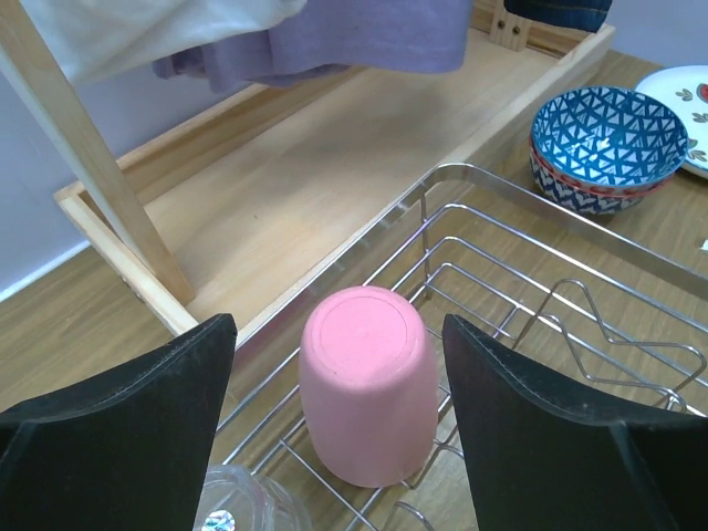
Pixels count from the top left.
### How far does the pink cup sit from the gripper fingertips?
approximately 3.6 centimeters

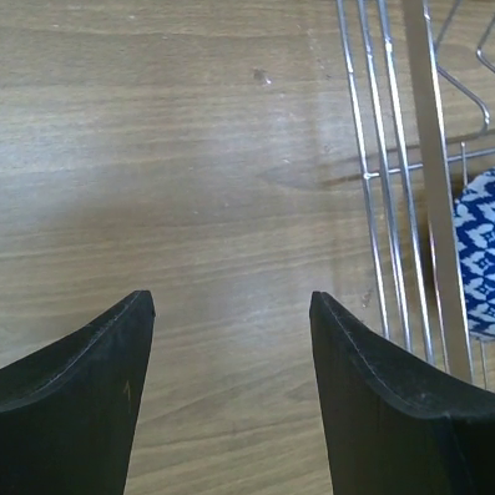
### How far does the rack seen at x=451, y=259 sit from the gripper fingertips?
approximately 10.5 centimeters

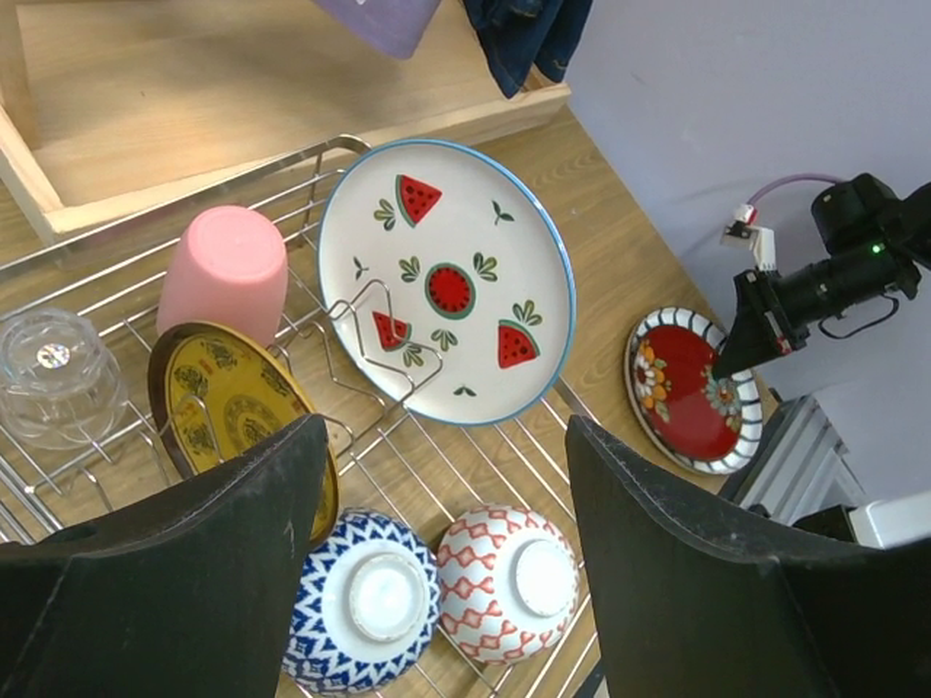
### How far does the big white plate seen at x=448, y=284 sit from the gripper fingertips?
approximately 26.1 centimeters

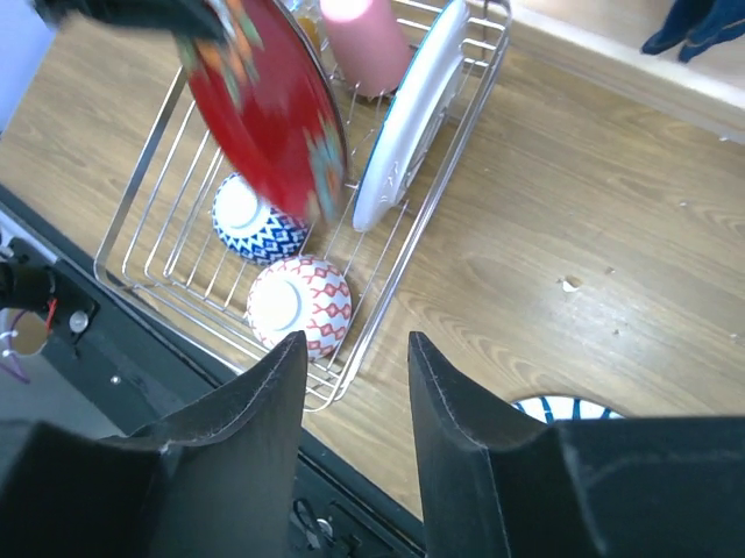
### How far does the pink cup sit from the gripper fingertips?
approximately 36.4 centimeters

